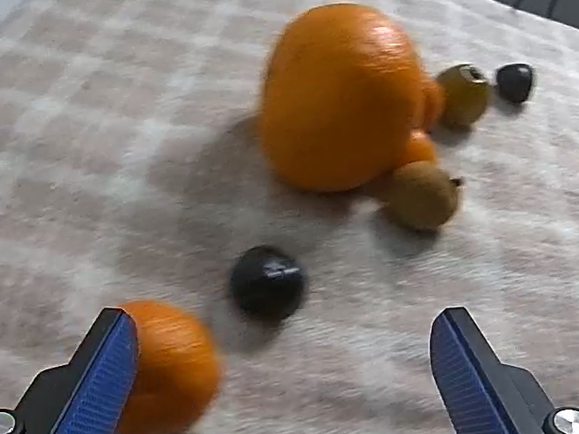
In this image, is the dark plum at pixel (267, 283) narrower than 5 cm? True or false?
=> true
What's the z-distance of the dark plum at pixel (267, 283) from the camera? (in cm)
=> roughly 16 cm
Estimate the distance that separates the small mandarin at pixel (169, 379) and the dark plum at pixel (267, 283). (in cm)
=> roughly 5 cm
